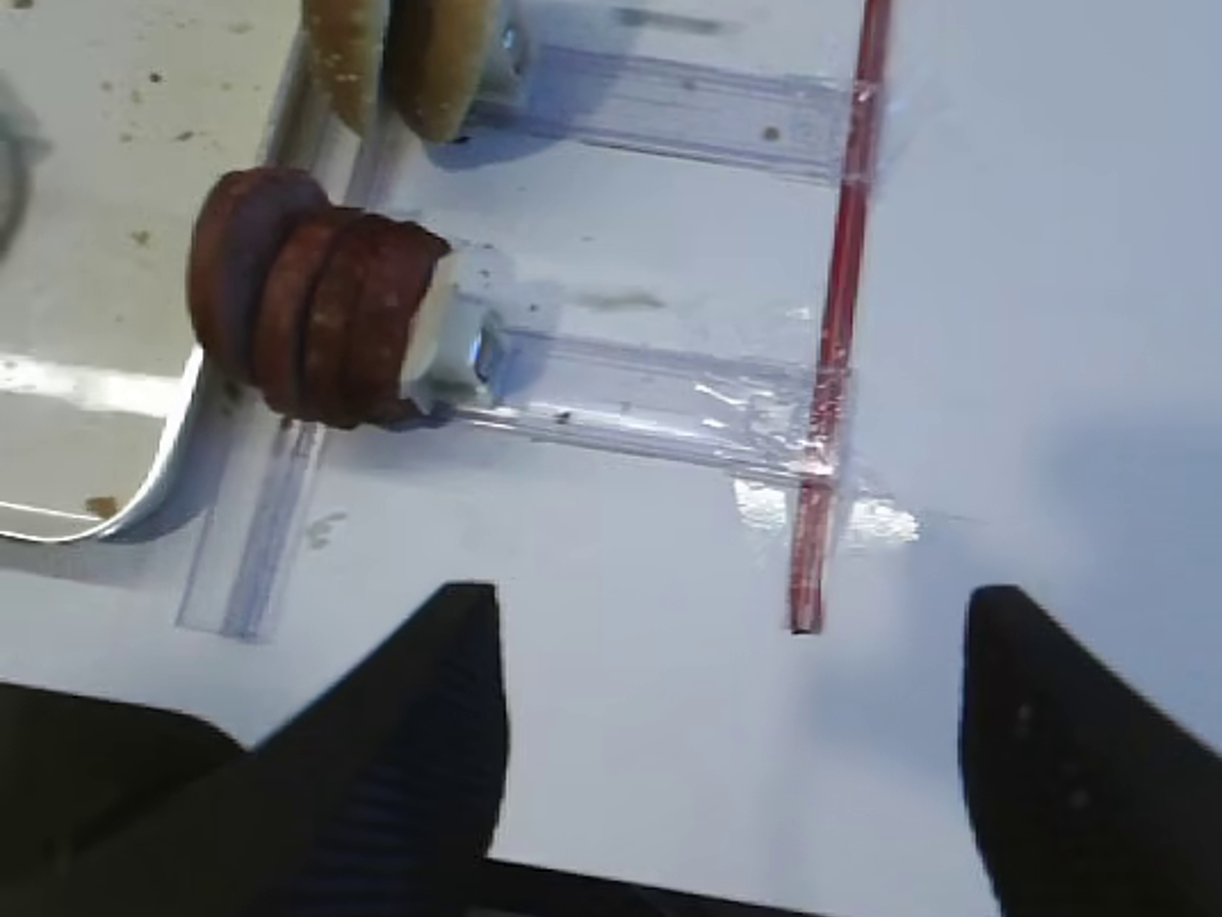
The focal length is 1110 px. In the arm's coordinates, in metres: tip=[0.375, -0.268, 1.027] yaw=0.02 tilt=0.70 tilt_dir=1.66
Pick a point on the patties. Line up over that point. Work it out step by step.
Patties: pixel (320, 295)
Spot straight below the gripper: (771, 706)
Gap right in the image ≈ -0.124 m
Gap up in the image ≈ 0.107 m
Image right, in the arm's axes = (cos(yaw), sin(yaw)) = (cos(0.02), sin(0.02)) = (1.000, 0.020)
Image up, in the arm's axes = (-sin(yaw), cos(yaw)) = (-0.020, 1.000)
Move = gap right · image right + gap up · image up = -0.124 · (1.000, 0.020) + 0.107 · (-0.020, 1.000) = (-0.126, 0.105) m
Goal = tip + move = (0.375, -0.268) + (-0.126, 0.105) = (0.249, -0.163) m
Length of the move = √((-0.126)² + 0.105²) = 0.164 m
Lined up to begin with (within 0.02 m)? 0.164 ≥ 0.02, so no
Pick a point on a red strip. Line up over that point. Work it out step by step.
Red strip: pixel (844, 238)
Spot straight below the gripper: (771, 706)
Gap right in the image ≈ 0.026 m
Gap up in the image ≈ 0.155 m
Image right, in the arm's axes = (cos(yaw), sin(yaw)) = (cos(0.02), sin(0.02)) = (1.000, 0.020)
Image up, in the arm's axes = (-sin(yaw), cos(yaw)) = (-0.020, 1.000)
Move = gap right · image right + gap up · image up = 0.026 · (1.000, 0.020) + 0.155 · (-0.020, 1.000) = (0.023, 0.156) m
Goal = tip + move = (0.375, -0.268) + (0.023, 0.156) = (0.398, -0.112) m
Length of the move = √(0.023² + 0.156²) = 0.158 m
Lined up to begin with (within 0.02 m)? 0.158 ≥ 0.02, so no
